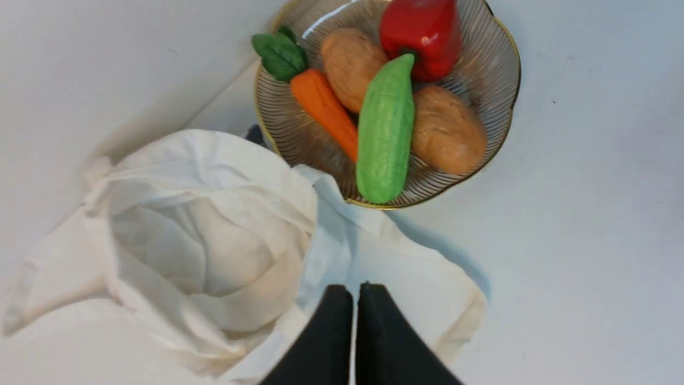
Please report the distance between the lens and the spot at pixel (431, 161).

approx. 43.2 cm

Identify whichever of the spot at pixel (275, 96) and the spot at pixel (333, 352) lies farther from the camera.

the spot at pixel (275, 96)

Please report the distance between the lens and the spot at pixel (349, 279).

approx. 45.2 cm

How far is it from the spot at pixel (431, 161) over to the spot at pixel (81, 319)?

approx. 36.4 cm

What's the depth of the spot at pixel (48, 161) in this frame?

approx. 45.7 cm

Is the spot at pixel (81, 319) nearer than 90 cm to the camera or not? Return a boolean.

true

